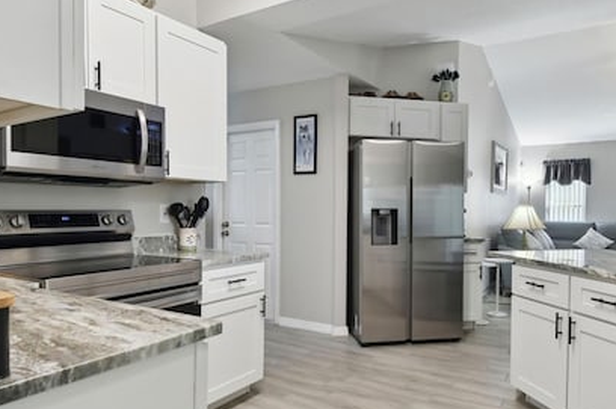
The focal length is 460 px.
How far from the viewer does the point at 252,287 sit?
278cm

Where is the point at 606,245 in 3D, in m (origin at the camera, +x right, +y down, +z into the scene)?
(4.41, 0.60, 6.67)

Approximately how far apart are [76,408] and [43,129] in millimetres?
1473

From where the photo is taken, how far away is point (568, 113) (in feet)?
21.7

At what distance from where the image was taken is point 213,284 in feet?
8.28

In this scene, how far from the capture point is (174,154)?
266 cm

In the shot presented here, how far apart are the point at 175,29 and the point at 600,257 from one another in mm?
2783

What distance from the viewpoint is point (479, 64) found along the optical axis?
5101mm

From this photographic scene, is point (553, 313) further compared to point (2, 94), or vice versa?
point (553, 313)

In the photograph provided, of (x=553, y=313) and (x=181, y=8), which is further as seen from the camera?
(x=181, y=8)

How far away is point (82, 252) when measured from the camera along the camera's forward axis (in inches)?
96.7

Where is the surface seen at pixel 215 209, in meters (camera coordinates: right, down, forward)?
(-0.97, 0.04, 4.94)

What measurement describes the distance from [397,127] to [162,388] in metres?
3.48

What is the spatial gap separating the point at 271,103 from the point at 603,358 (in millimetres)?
3454

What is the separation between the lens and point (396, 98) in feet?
13.6

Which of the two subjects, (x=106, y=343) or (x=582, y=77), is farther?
(x=582, y=77)

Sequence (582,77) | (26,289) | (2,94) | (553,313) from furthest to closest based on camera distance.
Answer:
(582,77) > (553,313) > (26,289) > (2,94)

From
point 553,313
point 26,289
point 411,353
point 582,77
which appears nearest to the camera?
point 26,289

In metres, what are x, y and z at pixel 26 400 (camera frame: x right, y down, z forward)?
(-0.47, 0.33, 0.80)

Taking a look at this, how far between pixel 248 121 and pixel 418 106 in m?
1.70

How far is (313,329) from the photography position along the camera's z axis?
4310mm

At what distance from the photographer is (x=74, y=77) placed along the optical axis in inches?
28.3

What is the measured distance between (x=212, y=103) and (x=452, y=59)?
2743 millimetres
